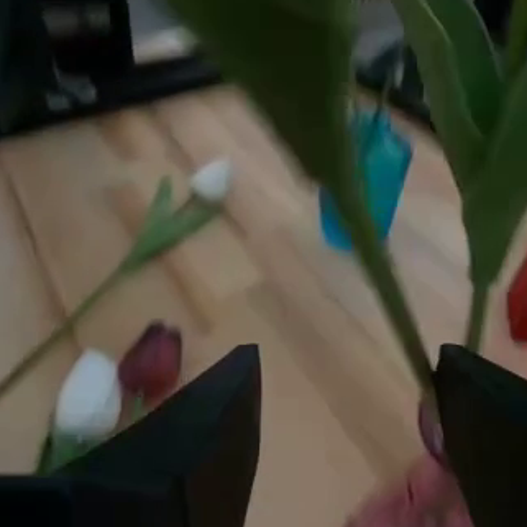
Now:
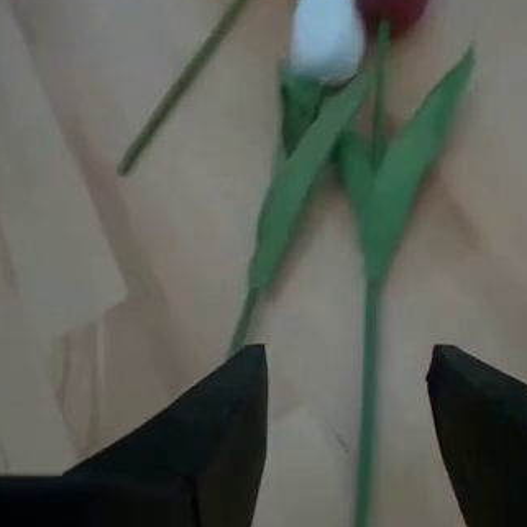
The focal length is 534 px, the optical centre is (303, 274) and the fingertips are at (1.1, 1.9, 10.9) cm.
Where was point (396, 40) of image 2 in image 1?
[153, 403]
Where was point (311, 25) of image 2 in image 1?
[75, 395]
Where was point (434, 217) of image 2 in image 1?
out of view
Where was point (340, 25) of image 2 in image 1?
[102, 395]
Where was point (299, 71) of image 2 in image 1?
[63, 428]
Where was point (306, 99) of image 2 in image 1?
[65, 449]
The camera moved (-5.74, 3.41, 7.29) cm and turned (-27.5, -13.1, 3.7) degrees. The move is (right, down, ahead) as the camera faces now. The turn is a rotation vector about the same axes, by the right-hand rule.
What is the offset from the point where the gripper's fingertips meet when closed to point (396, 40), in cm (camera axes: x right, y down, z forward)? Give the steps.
In image 1: (153, 403)
Lens distortion: small
Without the rotation = (153, 403) rotated by (27.5, 13.1, -3.7) degrees = (281, 146)
Disparity in x = 281 − 396 = -115 px
Pixels from centre = 281 − 303 = -22 px
Depth = (focal length × move right − pixels from centre × move ahead) / disparity = (534 × (-5.74) − (-22) × 7.29) / (-115) = (-3065.16 − (-160.38)) / (-115) = -2904.78 / (-115) = 25.3 cm
Right of the camera = (x − centre x) × depth / focal length = (396 − 303) × 25.3 / 534 = 4.4 cm
Down from the camera = (y − centre y) × depth / focal length = (40 − 274) × 25.3 / 534 = -11.1 cm
From the fingertips = (right, down, depth) − fingertips = (4.4, -11.1, 25.3) − (1.1, 1.9, 10.9) = (3.3, -13.0, 14.4) cm
Would closing now pinch that exact spot? no
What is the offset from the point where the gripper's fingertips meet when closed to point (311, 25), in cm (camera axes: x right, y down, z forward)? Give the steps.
In image 1: (75, 395)
Lens distortion: small
Without the rotation = (75, 395) rotated by (27.5, 13.1, -3.7) degrees = (209, 143)
Disparity in y = 143 − 25 = 118 px
Pixels from centre = 143 − 274 = -131 px
Depth = (focal length × move down − pixels from centre × move ahead) / disparity = (534 × 3.41 − (-131) × 7.29) / 118 = (1820.94 − (-954.99)) / 118 = 2775.93 / 118 = 23.5 cm
Right of the camera = (x − centre x) × depth / focal length = (311 − 303) × 23.5 / 534 = 0.4 cm
Down from the camera = (y − centre y) × depth / focal length = (25 − 274) × 23.5 / 534 = -11.0 cm
From the fingertips = (right, down, depth) − fingertips = (0.4, -11.0, 23.5) − (1.1, 1.9, 10.9) = (-0.7, -12.9, 12.6) cm
Would closing now pinch that exact spot? no
